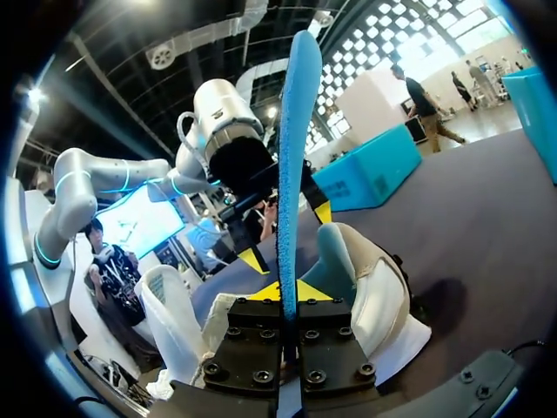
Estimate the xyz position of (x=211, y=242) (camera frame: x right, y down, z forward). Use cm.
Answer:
(-133.4, 48.0, 287.1)

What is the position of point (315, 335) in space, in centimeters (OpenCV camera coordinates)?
(1.1, 5.2, 6.6)

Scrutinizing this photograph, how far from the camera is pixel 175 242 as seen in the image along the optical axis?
12.196 ft

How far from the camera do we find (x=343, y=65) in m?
4.625

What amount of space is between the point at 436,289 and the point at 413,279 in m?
0.036

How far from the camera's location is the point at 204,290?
653mm

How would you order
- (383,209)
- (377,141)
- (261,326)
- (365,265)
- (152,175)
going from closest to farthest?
(261,326) → (365,265) → (383,209) → (377,141) → (152,175)

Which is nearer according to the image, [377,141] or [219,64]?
[377,141]

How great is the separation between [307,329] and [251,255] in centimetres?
14.6

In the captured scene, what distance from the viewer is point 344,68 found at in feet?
15.316

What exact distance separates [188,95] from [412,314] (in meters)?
6.775

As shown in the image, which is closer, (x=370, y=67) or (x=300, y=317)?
(x=300, y=317)

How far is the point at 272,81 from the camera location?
18.844 ft

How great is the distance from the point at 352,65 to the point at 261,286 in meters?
6.914

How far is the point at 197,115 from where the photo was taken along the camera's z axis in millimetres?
259

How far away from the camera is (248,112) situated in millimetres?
241

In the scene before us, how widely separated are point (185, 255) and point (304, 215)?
4039mm

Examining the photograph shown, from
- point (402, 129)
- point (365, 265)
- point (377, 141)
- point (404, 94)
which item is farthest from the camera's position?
point (404, 94)

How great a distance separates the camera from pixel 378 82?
13.451ft

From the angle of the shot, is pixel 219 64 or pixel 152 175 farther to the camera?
pixel 219 64

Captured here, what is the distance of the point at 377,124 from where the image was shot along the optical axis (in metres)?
4.891

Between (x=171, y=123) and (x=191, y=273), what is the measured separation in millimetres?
5109

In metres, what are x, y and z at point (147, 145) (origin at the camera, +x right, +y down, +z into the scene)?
(-4.898, -2.332, 4.510)
